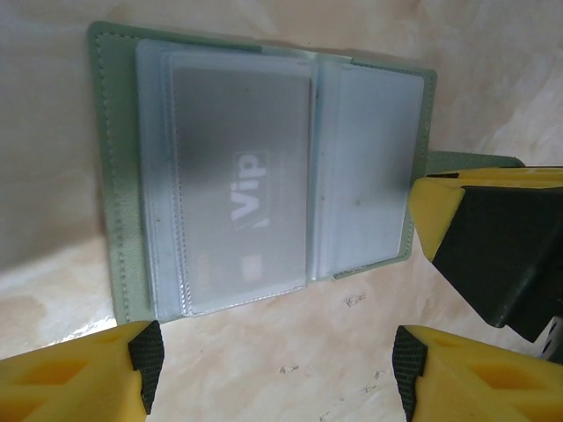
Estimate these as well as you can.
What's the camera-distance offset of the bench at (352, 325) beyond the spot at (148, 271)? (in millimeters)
The bench at (352, 325) is farther by 76 mm.
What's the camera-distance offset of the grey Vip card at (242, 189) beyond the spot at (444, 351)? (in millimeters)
The grey Vip card at (242, 189) is farther by 59 mm.
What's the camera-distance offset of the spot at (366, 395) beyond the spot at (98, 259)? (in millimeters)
The spot at (366, 395) is farther by 107 mm.
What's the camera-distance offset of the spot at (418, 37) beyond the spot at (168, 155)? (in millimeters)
The spot at (418, 37) is farther by 55 mm.
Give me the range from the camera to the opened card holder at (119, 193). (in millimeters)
About 115 mm.
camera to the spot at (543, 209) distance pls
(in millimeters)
Roughly 115 mm from the viewpoint.
